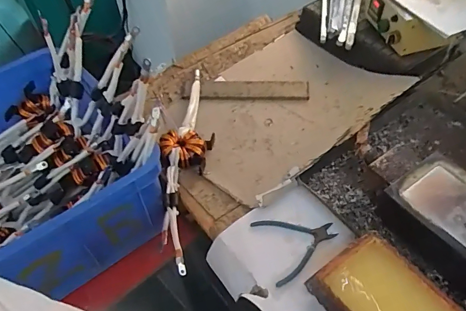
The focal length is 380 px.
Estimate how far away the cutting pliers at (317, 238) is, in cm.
65.6
